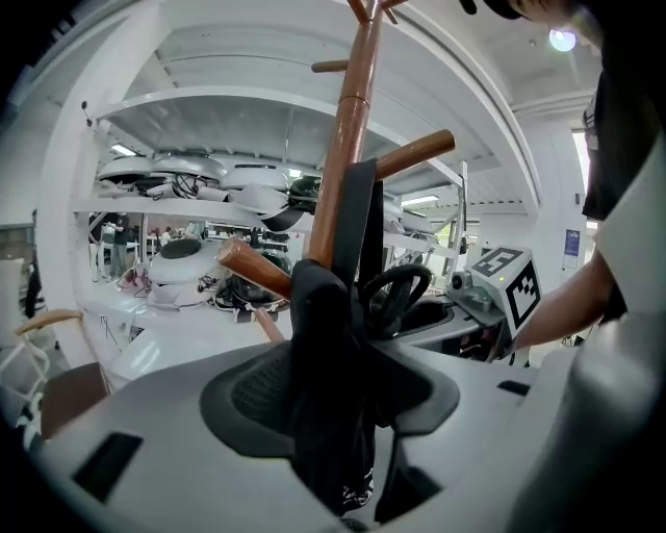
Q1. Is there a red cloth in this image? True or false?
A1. false

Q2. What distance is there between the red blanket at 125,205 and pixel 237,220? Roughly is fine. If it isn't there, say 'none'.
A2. none

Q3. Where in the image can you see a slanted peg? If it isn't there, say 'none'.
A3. 416,155

